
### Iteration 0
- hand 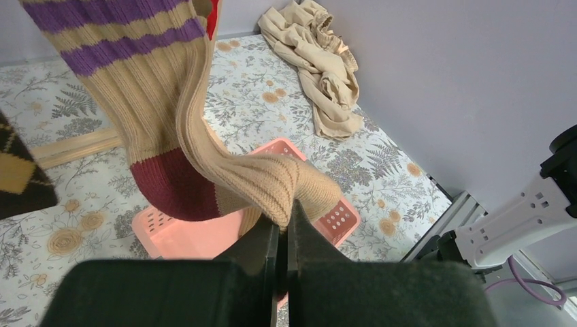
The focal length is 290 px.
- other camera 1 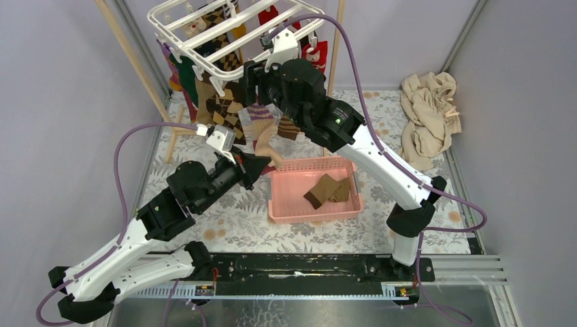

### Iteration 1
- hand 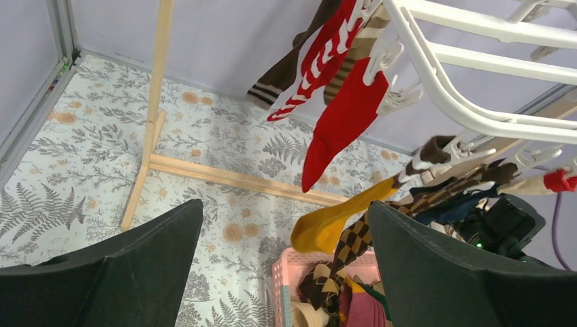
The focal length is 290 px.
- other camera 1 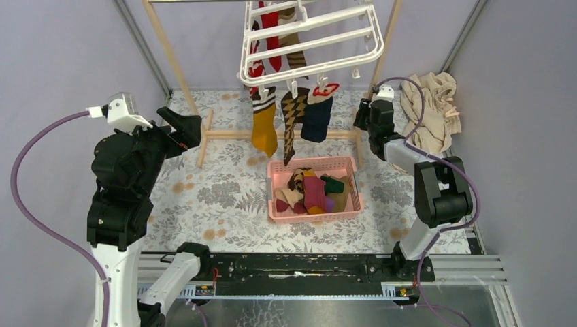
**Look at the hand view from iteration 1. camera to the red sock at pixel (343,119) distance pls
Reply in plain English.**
About 15 inches.

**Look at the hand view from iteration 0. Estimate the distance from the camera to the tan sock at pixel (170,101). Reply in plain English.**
Looks like 6 inches.

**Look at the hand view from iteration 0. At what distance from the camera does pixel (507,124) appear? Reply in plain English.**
26 inches from the camera.

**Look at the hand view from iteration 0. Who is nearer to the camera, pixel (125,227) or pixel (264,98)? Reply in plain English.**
Pixel (125,227) is the nearer one.

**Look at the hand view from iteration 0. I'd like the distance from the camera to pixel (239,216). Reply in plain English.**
Somewhere near 20 inches.

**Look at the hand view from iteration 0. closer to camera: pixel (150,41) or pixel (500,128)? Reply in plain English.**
That would be pixel (150,41).

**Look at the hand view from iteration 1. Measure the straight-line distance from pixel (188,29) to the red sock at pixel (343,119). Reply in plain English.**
I'd say 18 inches.

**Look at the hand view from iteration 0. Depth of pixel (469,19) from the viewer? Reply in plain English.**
It's about 25 inches away.

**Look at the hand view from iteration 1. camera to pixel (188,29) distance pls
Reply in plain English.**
25 inches, roughly.

